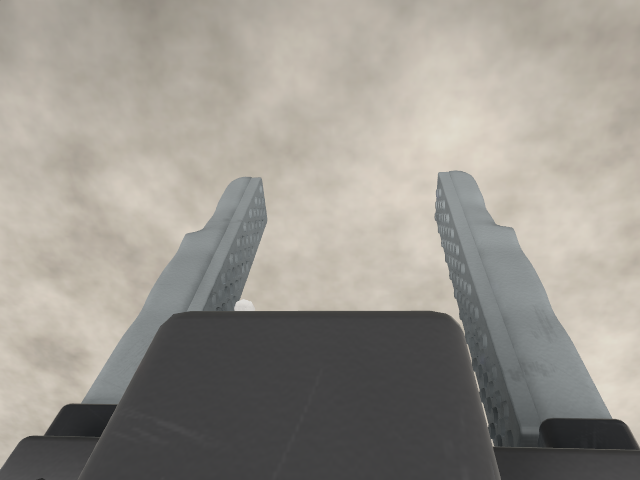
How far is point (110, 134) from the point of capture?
2.283 ft

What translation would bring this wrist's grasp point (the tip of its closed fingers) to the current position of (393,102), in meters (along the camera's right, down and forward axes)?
(0.085, -0.162, 0.474)

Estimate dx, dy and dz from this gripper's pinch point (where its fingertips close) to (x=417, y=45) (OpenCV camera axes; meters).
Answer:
(0.108, -0.221, 0.437)

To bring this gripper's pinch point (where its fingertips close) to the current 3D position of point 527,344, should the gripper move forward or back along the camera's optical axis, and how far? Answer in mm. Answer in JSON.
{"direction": "back", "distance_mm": 79}

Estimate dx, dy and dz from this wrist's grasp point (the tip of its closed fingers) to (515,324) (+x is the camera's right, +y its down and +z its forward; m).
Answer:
(0.027, 0.030, -0.074)

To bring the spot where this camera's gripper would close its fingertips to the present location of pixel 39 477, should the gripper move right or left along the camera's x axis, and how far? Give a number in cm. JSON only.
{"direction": "left", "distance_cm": 4.4}

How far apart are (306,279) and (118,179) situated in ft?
1.047

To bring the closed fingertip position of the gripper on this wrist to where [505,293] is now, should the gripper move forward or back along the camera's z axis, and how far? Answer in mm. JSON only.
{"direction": "back", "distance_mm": 66}

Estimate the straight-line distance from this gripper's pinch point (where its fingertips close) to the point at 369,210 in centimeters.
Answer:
56.1

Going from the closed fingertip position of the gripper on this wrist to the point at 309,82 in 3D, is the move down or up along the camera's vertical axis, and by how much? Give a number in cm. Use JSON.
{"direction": "up", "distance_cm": 18.7}

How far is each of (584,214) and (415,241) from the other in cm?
23.6

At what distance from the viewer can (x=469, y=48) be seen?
60.2 cm

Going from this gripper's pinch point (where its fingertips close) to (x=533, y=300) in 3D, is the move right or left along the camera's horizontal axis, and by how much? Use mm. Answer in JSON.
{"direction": "right", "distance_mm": 33}

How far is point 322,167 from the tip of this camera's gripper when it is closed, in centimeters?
53.5

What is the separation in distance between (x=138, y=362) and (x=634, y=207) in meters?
0.762

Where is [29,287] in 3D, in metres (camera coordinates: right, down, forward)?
(-0.495, 0.081, 0.851)

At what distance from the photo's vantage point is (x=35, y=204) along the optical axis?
0.765m

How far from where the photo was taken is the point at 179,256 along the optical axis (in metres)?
0.124

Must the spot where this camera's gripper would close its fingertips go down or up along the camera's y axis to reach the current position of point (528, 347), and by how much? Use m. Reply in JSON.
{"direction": "down", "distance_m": 0.033}

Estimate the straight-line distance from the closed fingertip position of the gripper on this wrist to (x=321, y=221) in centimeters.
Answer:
57.3
